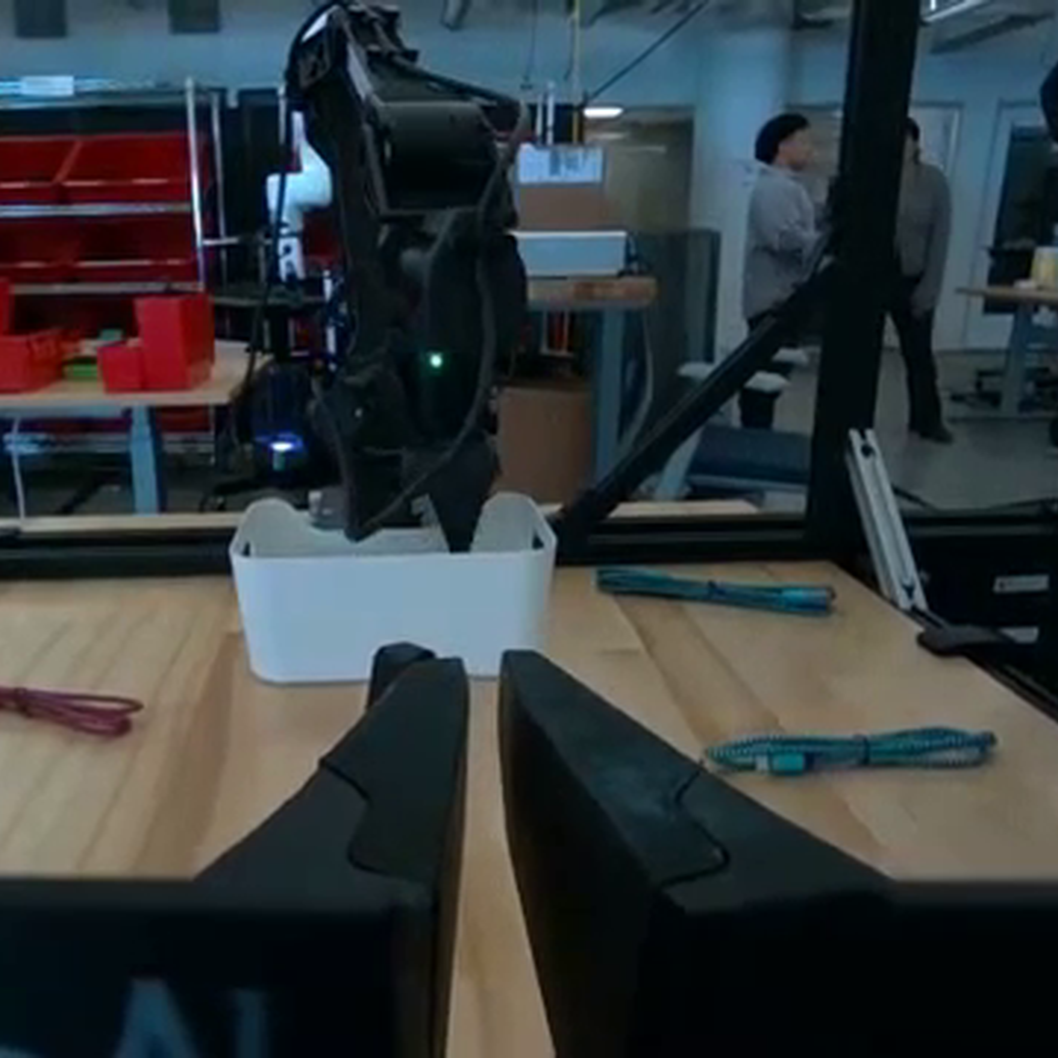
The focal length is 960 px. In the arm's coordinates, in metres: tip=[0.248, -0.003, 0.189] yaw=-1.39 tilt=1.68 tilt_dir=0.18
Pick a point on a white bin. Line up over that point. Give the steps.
White bin: at (339, 598)
Where the gripper would land: below the image
Gap right in the image ≈ -0.053 m
Gap up in the image ≈ 0.424 m
Image right, in the arm's axes = (cos(yaw), sin(yaw)) = (cos(-1.39), sin(-1.39)) = (0.180, -0.984)
Image up, in the arm's axes = (-sin(yaw), cos(yaw)) = (0.984, 0.180)
Move = gap right × image right + gap up × image up = -0.053 × (0.180, -0.984) + 0.424 × (0.984, 0.180) = (0.408, 0.128) m
Target = tip + move = (0.248, -0.003) + (0.408, 0.128) = (0.656, 0.125) m
Length of the move = √(0.408² + 0.128²) = 0.428 m
Lined up before the move (within 0.02 m)? 0.428 ≥ 0.02, so no
